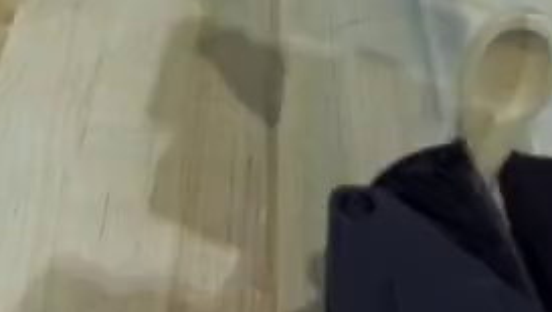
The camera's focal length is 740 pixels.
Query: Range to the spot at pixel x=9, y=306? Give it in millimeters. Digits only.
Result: 294
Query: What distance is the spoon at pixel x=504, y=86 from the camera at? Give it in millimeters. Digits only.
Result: 200
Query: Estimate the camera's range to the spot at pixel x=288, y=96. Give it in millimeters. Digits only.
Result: 382
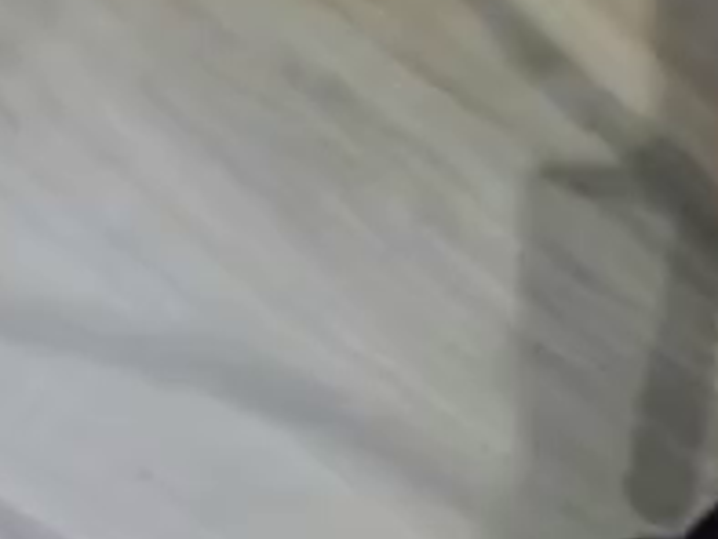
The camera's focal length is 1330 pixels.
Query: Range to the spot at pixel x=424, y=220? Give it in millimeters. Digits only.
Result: 248
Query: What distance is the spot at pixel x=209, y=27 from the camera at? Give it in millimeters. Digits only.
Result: 239
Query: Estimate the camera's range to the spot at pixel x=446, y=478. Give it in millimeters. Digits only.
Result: 266
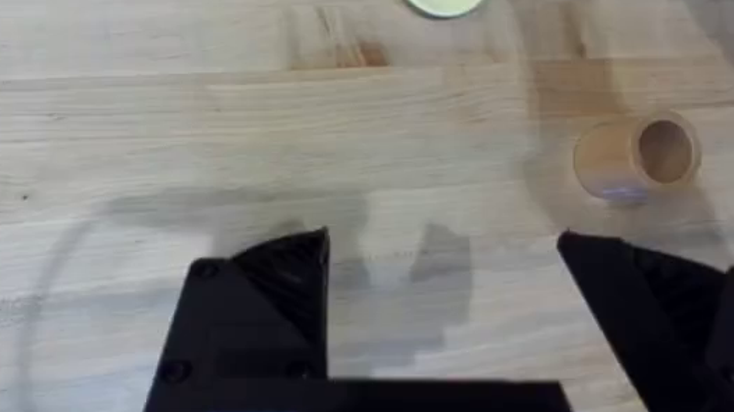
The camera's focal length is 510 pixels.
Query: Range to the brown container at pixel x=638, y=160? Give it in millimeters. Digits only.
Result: 359
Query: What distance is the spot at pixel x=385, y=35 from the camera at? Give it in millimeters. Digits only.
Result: 375
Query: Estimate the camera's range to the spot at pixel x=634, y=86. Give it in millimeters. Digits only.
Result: 429
